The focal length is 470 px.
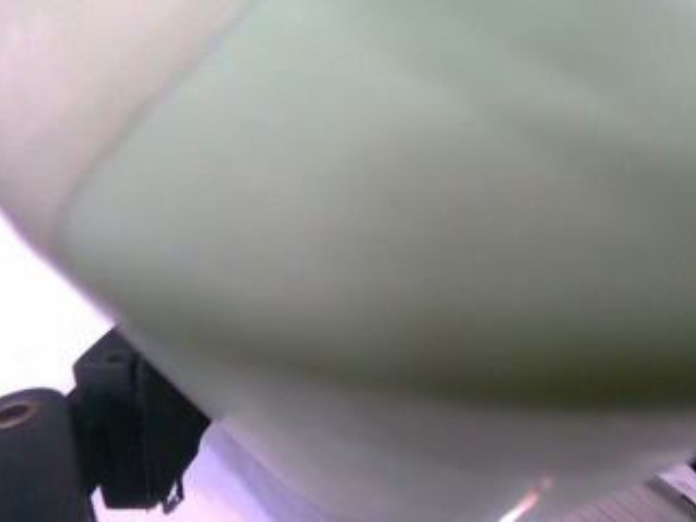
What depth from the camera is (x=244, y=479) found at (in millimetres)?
269

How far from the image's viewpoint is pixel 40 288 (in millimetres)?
350

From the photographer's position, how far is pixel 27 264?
0.363m

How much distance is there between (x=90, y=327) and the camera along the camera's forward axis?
1.084 ft

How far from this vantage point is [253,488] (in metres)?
0.266
